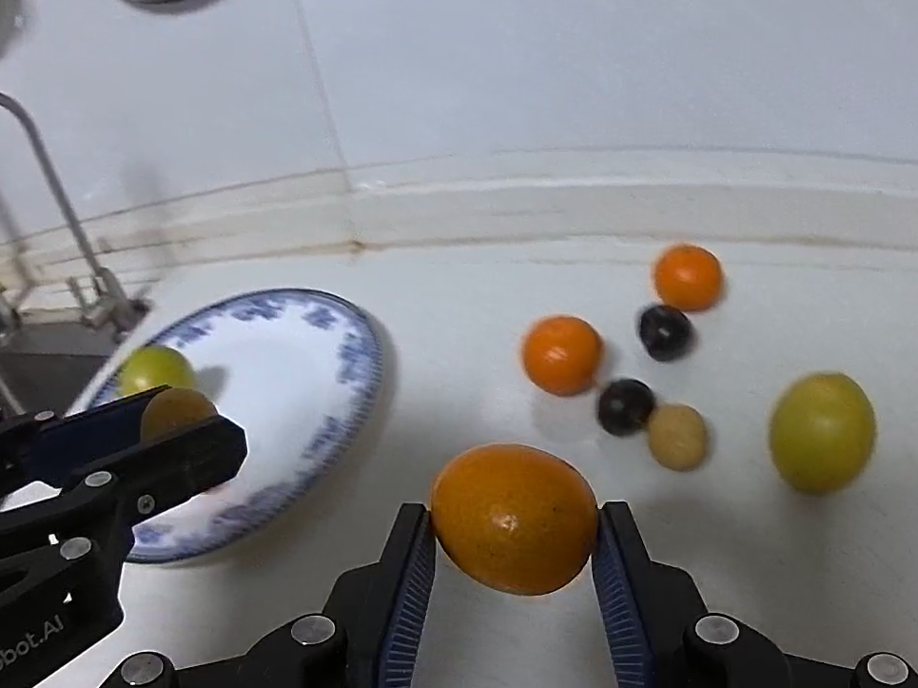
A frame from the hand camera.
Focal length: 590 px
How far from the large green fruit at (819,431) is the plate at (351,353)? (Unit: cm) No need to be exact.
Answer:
about 24 centimeters
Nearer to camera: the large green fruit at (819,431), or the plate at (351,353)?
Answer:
the large green fruit
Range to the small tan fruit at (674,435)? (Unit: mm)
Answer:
about 237 millimeters
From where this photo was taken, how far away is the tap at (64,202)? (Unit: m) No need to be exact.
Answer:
about 0.36 meters
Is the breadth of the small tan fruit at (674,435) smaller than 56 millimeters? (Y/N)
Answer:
Y
